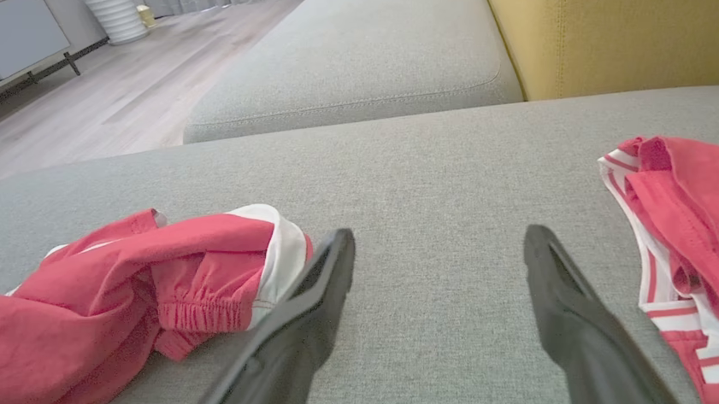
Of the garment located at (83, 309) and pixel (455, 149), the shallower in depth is the garment located at (83, 309).
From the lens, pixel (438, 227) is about 29.4 centimeters away.
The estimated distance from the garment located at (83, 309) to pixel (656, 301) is 30.4 centimeters.
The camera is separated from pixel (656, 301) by 20.1 centimeters.
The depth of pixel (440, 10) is 85.9 centimeters.
